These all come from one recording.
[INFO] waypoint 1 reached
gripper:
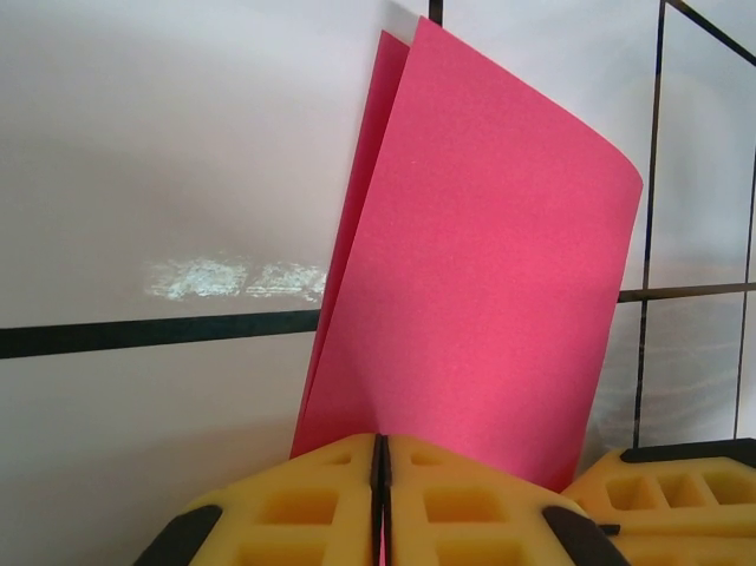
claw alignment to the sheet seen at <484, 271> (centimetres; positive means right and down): [2.4, -2.6]
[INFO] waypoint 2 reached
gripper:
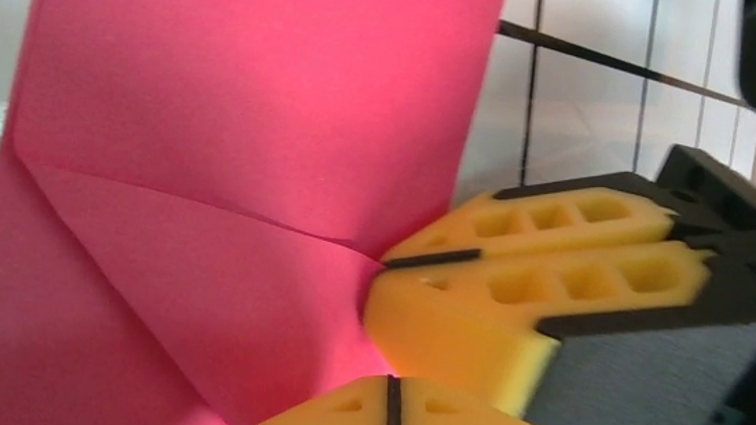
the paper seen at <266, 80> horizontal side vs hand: left
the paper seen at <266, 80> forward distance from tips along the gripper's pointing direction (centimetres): 2.6
